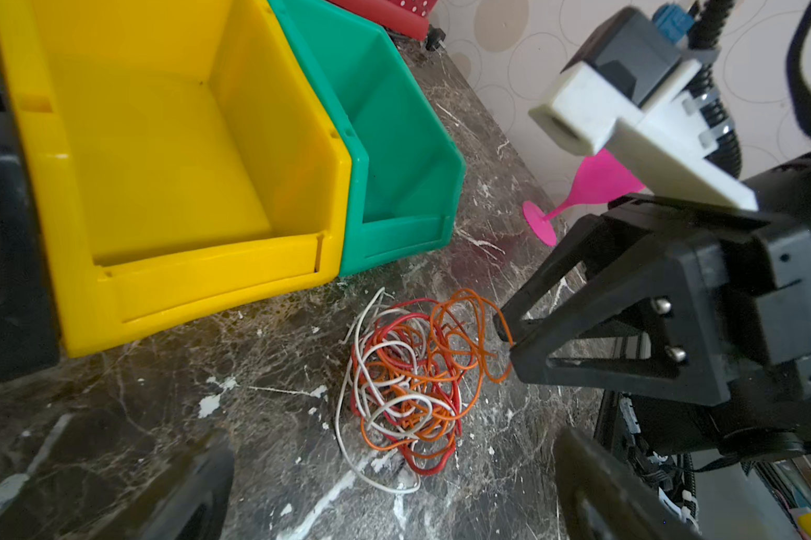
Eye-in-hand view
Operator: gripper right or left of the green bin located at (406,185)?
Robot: Left
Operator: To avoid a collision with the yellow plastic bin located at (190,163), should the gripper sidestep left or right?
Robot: Right
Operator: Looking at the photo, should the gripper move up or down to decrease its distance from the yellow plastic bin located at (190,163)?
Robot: Up
